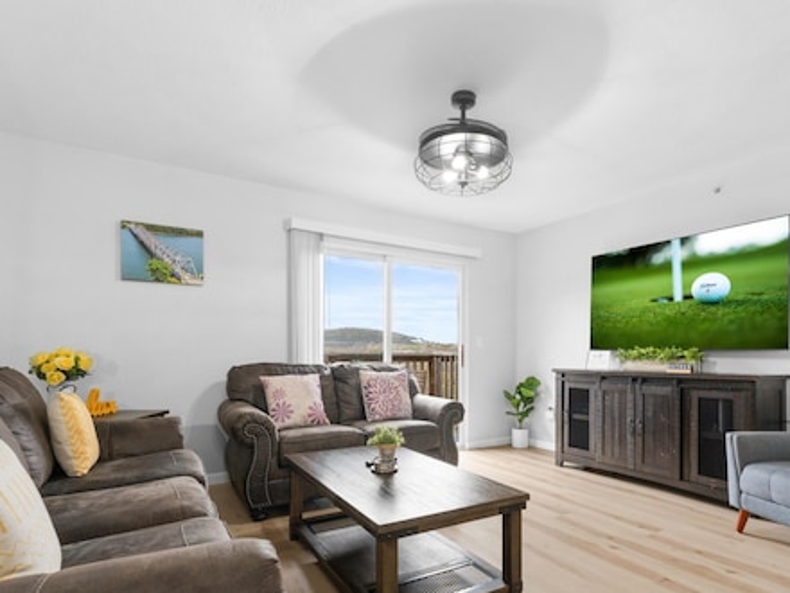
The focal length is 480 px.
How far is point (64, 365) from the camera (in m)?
2.79
